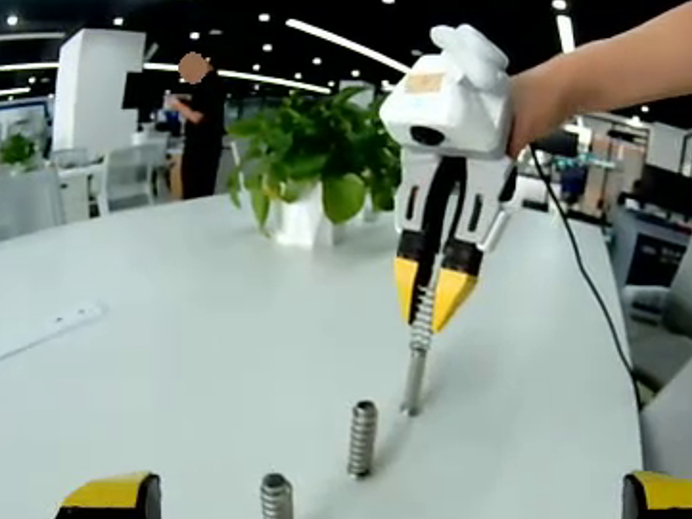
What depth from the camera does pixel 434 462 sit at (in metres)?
0.256

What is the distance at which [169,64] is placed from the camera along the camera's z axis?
16.871 feet

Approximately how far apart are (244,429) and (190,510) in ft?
0.277

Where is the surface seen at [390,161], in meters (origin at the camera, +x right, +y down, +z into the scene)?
(0.076, -0.175, 0.709)

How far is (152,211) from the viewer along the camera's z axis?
1020 mm

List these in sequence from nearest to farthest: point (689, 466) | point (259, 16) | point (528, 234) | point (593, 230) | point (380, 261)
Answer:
point (689, 466) < point (380, 261) < point (528, 234) < point (593, 230) < point (259, 16)

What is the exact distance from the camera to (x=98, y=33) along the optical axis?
4.204 meters

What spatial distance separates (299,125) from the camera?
2.170 ft

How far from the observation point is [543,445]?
27.2 cm

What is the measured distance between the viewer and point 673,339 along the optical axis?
1.219m

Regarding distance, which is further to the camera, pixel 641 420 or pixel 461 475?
pixel 641 420

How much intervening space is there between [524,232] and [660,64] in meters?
1.001

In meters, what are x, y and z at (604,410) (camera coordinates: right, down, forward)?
(0.249, 0.141, 0.315)

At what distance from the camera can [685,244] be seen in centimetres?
205.0

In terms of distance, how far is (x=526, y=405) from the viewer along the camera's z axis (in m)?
0.325

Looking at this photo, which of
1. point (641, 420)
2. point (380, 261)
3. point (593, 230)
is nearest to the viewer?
point (641, 420)

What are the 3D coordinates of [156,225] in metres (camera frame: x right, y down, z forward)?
(-0.444, -0.090, 0.881)

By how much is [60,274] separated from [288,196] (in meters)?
0.421

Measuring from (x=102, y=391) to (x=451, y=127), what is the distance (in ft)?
1.106

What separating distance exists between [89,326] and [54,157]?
3.901 m

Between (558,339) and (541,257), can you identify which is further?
(541,257)

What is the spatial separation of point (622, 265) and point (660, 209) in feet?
2.498

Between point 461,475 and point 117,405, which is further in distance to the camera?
point 117,405
